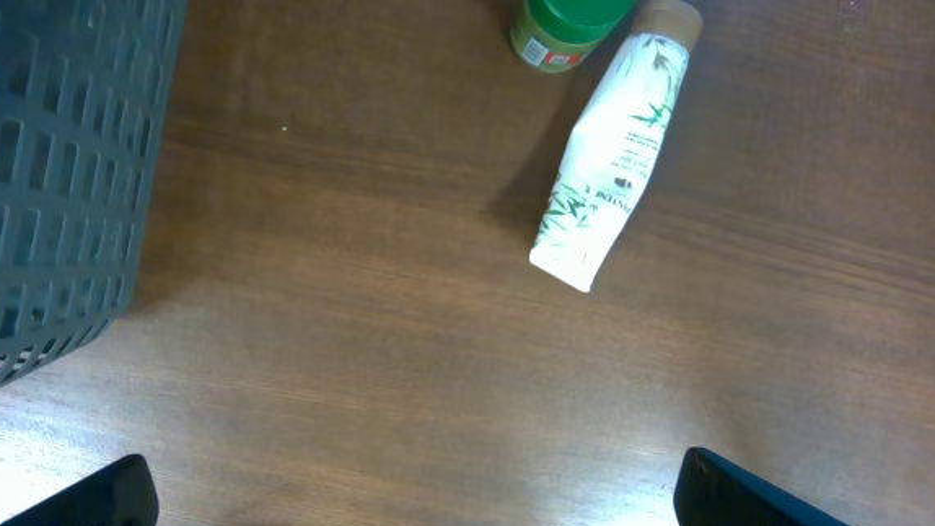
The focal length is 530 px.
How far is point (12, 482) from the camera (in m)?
0.417
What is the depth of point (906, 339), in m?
0.440
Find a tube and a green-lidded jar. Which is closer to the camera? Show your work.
Tube: pixel (616, 140), depth: about 38.9 cm
Green-lidded jar: pixel (561, 26), depth: about 34.4 cm
Depths: 34.4 < 38.9
Closer to the camera: green-lidded jar
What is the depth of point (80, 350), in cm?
41.4
